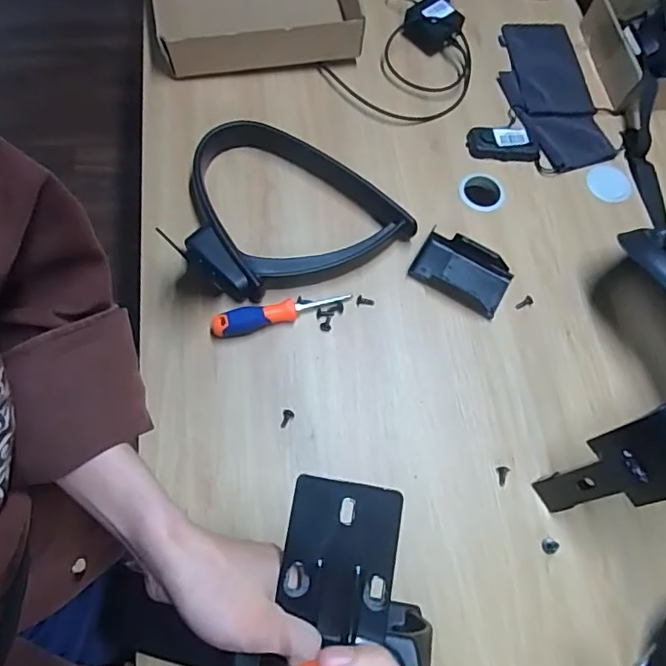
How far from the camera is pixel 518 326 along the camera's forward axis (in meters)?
0.734

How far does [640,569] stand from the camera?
2.096 ft

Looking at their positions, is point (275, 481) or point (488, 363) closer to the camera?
point (275, 481)

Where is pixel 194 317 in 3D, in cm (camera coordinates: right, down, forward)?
(-18.4, -2.1, 68.8)

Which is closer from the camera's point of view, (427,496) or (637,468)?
(637,468)

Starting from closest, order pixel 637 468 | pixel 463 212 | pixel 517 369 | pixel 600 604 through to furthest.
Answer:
1. pixel 637 468
2. pixel 600 604
3. pixel 517 369
4. pixel 463 212

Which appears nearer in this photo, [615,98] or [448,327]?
[448,327]

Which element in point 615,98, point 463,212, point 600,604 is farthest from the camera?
point 615,98

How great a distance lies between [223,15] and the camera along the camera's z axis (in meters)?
0.975

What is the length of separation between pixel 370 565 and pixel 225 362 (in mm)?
383

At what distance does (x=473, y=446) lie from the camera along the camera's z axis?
66.1cm

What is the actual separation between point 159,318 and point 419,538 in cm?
41.5

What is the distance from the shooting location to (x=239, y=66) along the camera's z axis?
84.0 centimetres

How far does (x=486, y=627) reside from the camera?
0.591 m

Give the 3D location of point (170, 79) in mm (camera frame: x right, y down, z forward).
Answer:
(-267, -414, 835)

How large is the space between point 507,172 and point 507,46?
0.929 ft

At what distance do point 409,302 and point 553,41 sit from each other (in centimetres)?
60.1

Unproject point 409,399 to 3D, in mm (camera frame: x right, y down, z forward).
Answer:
(94, 82, 676)

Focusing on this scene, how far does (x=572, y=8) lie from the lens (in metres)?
0.967

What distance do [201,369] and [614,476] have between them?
477mm

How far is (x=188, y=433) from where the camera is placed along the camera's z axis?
0.640 m

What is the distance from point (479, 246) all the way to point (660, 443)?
0.331 meters

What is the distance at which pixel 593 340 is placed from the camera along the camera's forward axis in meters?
0.730
